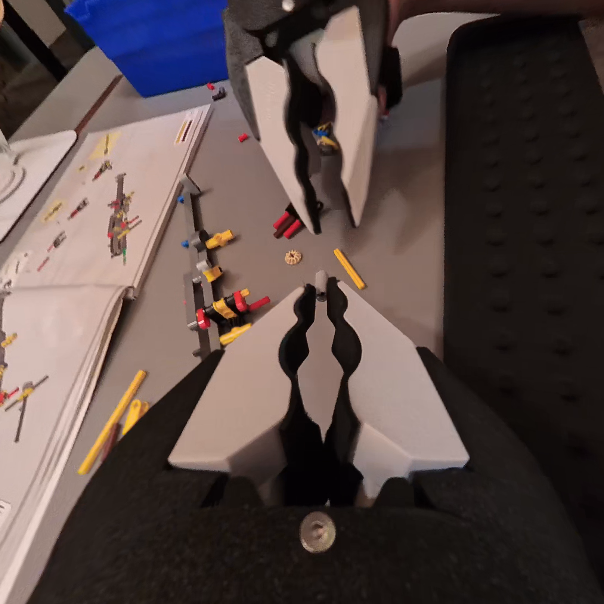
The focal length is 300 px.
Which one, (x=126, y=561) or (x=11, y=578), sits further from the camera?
(x=11, y=578)

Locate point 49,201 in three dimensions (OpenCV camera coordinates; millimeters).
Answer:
(-299, -115, 395)

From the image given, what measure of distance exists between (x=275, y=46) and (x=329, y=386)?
0.197m

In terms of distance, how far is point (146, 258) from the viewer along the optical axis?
284 mm

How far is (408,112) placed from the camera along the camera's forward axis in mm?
283

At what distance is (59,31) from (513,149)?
17.001ft

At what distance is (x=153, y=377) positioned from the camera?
221 mm

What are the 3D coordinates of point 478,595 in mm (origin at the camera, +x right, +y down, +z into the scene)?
(25, 42, 38)

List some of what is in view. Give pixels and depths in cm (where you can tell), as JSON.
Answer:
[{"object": "tan gear", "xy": [293, 257], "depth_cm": 23.4}, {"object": "blue bin", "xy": [158, 22], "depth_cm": 38.2}, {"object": "open instruction book", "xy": [81, 216], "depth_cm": 35.4}, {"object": "long grey beam assembly", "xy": [197, 274], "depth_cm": 25.0}, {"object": "black foam mat", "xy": [546, 235], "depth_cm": 16.0}, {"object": "small grey lego pin", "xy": [321, 279]}]

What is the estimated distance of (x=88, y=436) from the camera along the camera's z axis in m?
0.213

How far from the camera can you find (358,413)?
7.2cm

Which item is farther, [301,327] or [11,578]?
[11,578]

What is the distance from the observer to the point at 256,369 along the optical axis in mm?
88

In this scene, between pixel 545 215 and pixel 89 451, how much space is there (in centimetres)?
32.3

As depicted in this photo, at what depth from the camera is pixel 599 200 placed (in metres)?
0.161

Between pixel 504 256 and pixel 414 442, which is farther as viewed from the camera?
pixel 504 256

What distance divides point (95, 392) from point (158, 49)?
16.37 inches

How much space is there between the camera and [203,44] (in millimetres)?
393
